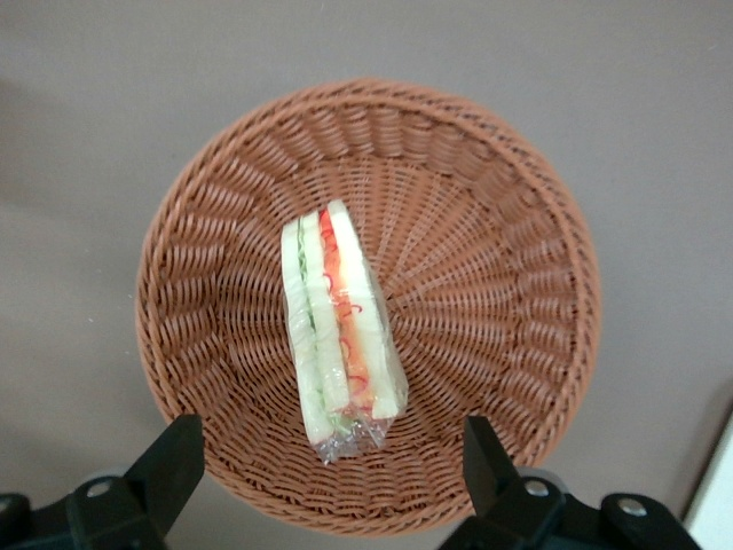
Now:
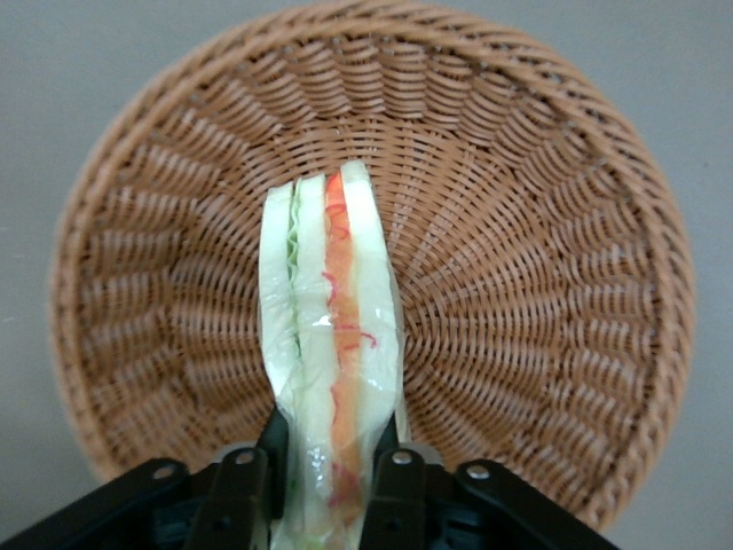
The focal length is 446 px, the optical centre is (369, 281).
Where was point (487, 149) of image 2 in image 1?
[449, 176]
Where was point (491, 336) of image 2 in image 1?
[461, 314]
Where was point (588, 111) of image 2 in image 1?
[513, 149]
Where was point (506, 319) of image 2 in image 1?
[471, 301]
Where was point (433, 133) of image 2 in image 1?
[409, 166]
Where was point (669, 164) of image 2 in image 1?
[587, 181]
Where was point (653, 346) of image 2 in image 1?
[573, 312]
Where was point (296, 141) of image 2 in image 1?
[309, 176]
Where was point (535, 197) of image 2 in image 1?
[487, 210]
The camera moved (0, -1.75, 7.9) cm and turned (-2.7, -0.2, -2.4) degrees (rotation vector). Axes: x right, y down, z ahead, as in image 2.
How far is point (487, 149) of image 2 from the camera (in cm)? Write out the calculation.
Same point in image 1: (449, 176)
Lens distortion: small
Corrected for the turn = (449, 176) rotated by (2.7, 0.2, 2.4) degrees = (456, 157)
Disparity in x = 456 − 487 = -31 px
Pixels from centre = 456 − 369 = 87 px
Depth = (focal length × move right − pixels from centre × move ahead) ÷ disparity = (446 × 0 − 87 × 7.9) ÷ (-31) = (0 − 687.3) ÷ (-31) = -687.3 ÷ (-31) = 22.2 cm
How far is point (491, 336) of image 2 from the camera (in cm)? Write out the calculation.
Same point in image 1: (461, 314)
Lens distortion: small
Corrected for the turn = (461, 314) rotated by (2.7, 0.2, 2.4) degrees = (461, 297)
Disparity in y = 297 − 336 = -39 px
Pixels from centre = 297 − 281 = 16 px
Depth = (focal length × move down − pixels from centre × move ahead) ÷ disparity = (446 × (-1.75) − 16 × 7.9) ÷ (-39) = (-780.5 − 126.4) ÷ (-39) = -906.9 ÷ (-39) = 23.3 cm
